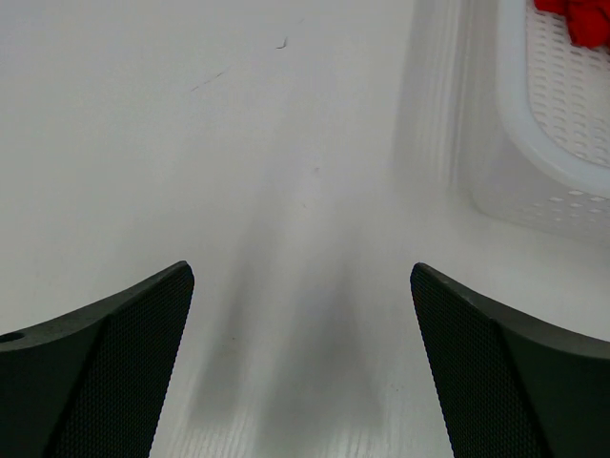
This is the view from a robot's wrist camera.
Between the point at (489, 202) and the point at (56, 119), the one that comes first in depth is the point at (489, 202).
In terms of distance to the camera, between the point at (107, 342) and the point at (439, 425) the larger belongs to the point at (439, 425).
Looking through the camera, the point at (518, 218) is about 23.0 cm away.
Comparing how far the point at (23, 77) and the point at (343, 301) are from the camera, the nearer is the point at (343, 301).
